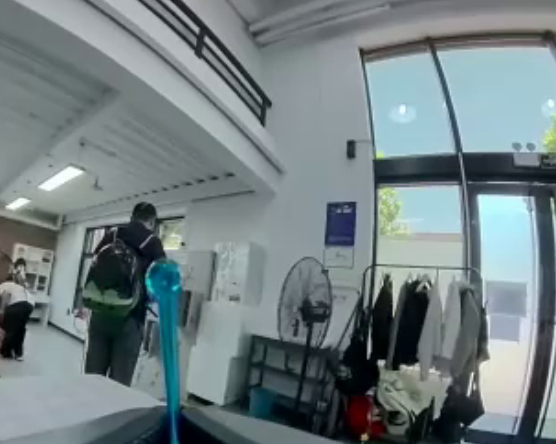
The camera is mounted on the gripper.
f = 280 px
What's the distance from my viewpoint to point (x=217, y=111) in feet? 7.8 ft
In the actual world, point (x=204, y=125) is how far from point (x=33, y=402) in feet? 7.2 ft
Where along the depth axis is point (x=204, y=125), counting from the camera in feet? 7.2 ft
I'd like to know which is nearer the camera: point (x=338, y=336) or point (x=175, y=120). point (x=175, y=120)
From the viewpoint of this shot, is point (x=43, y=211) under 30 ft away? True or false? true
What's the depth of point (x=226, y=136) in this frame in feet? 8.1 ft
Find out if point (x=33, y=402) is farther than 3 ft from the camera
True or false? false
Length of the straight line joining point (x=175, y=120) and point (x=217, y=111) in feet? 1.4 ft
